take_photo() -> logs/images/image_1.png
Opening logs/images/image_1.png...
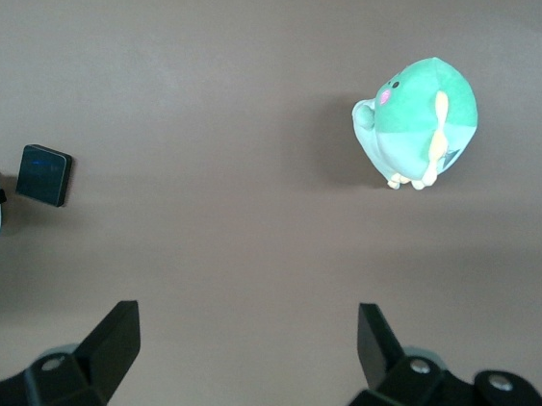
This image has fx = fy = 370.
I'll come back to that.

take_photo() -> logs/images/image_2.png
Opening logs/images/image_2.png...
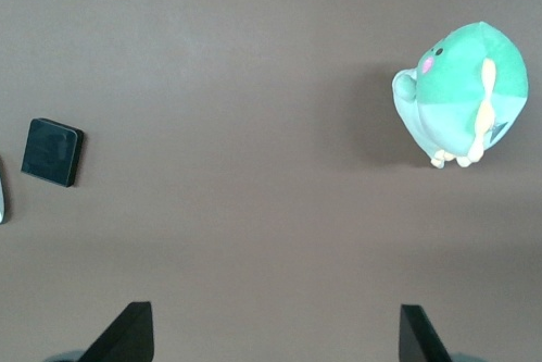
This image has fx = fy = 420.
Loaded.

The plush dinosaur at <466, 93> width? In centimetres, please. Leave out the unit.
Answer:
10.8
